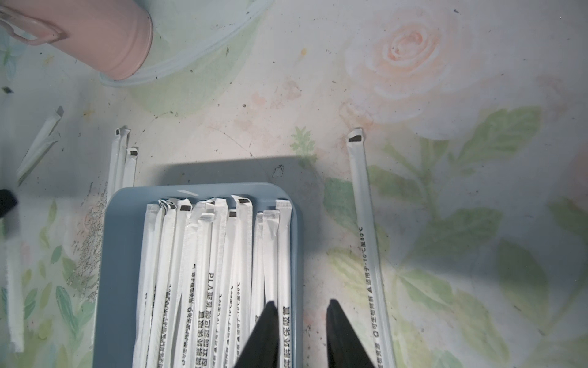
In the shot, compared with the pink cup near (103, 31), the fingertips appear lower.
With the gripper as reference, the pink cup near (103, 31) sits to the left.
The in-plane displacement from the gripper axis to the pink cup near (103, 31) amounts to 8.0 in to the left and 5.1 in up.
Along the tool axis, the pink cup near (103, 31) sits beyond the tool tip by 7.8 in.
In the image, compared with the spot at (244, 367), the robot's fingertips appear higher.
